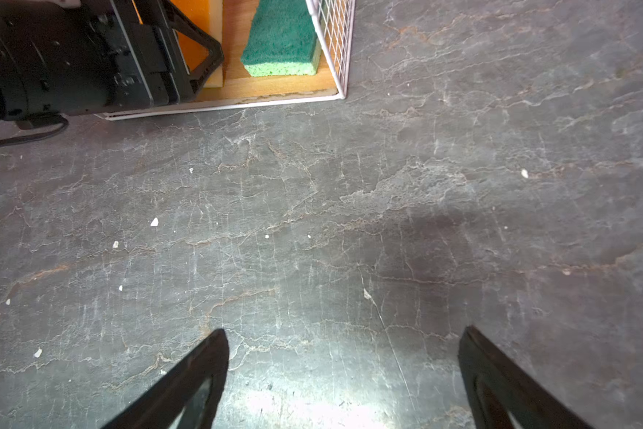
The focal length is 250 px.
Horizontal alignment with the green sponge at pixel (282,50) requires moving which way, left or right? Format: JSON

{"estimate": "left"}

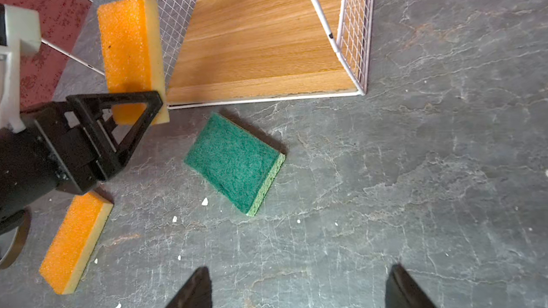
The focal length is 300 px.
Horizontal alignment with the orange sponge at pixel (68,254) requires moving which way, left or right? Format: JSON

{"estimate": "left"}

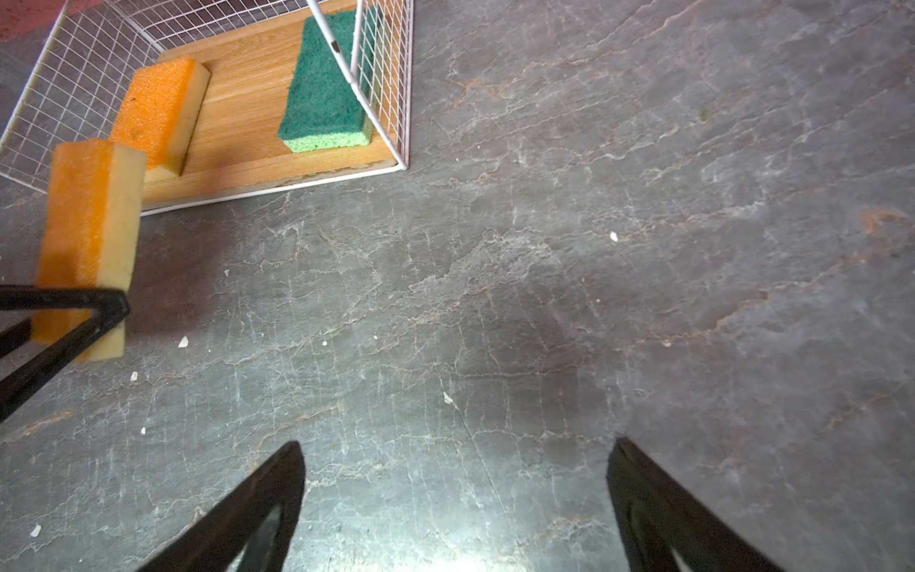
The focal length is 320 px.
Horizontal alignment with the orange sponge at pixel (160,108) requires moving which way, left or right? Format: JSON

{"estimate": "left"}

